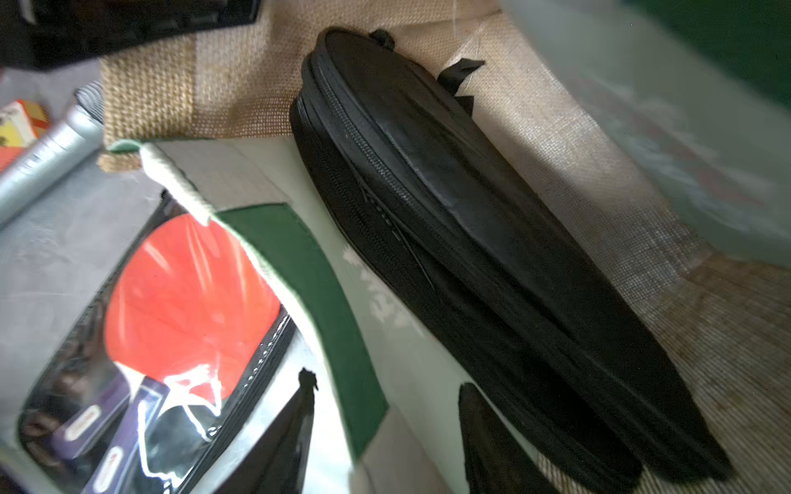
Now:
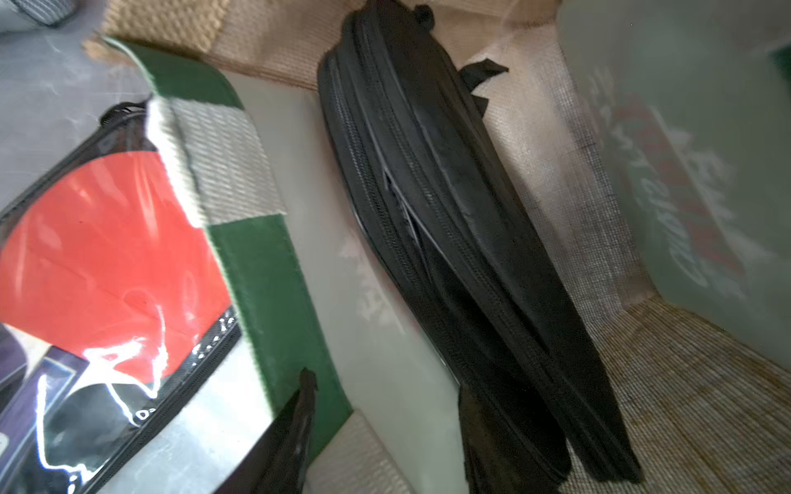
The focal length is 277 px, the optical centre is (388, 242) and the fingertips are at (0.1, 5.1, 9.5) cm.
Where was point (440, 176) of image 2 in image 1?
[413, 176]
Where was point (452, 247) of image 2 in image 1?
[437, 242]
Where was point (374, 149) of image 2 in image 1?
[348, 167]
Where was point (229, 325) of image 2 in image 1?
[269, 348]
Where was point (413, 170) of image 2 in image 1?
[385, 176]
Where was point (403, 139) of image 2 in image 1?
[370, 150]
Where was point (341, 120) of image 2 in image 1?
[311, 153]
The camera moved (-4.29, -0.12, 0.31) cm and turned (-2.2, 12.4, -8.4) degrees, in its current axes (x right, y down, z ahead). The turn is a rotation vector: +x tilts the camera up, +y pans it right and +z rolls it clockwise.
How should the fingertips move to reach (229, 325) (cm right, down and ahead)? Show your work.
Same point in image 1: (269, 348)
Lens distortion: small
Corrected for the turn = (269, 348) rotated by (2.2, -12.4, 8.4) degrees = (176, 324)
Parallax in x = 176 - 229 = -53 px
Pixels from centre = 176 - 388 = -212 px
Depth = (focal length · move right - pixels from centre · move ahead) / parallax = (277 · (-4.29) - (-212) · 0.31) / (-53) = (-1188.33 - (-65.72)) / (-53) = -1122.61 / (-53) = 21.2 cm
Right of the camera ≈ -12.2 cm
Down from the camera ≈ 5.9 cm
Offset = (right, down, depth) - fingertips = (-12.2, 5.9, 21.2) - (0.1, 5.1, 9.5) = (-12.3, 0.8, 11.7) cm
Is that point where the fingertips would close? no
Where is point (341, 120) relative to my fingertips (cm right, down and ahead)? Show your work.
Same point in image 1: (311, 153)
Lens distortion: small
Corrected for the turn = (311, 153) rotated by (2.2, -12.4, 8.4) degrees = (256, 117)
Parallax in x = 256 - 341 = -85 px
Pixels from centre = 256 - 388 = -132 px
Depth = (focal length · move right - pixels from centre · move ahead) / parallax = (277 · (-4.29) - (-132) · 0.31) / (-85) = (-1188.33 - (-40.92)) / (-85) = -1147.41 / (-85) = 13.5 cm
Right of the camera ≈ -2.3 cm
Down from the camera ≈ -5.6 cm
Offset = (right, down, depth) - fingertips = (-2.3, -5.6, 13.5) - (0.1, 5.1, 9.5) = (-2.4, -10.7, 4.0) cm
Is that point where the fingertips would close? no
